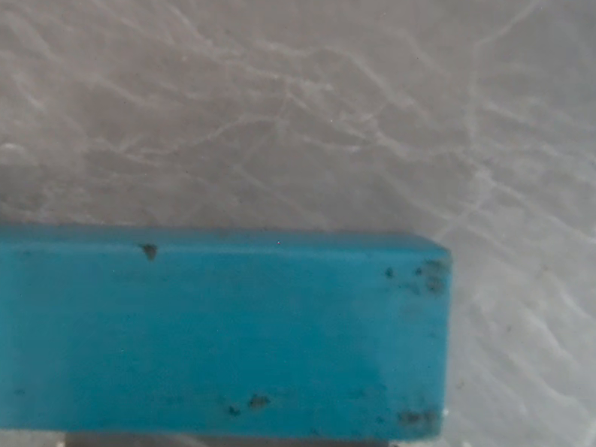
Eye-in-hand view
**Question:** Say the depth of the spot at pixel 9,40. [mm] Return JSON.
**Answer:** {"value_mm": 82}

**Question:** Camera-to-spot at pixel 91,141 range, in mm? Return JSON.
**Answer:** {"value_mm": 87}

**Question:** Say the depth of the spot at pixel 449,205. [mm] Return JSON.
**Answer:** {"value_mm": 97}

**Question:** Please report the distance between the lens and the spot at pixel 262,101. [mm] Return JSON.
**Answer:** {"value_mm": 90}

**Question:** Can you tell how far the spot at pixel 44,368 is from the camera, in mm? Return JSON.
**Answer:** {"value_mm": 77}

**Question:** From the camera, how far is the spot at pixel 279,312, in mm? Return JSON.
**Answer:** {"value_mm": 80}

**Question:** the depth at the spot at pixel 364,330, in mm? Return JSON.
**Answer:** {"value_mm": 83}

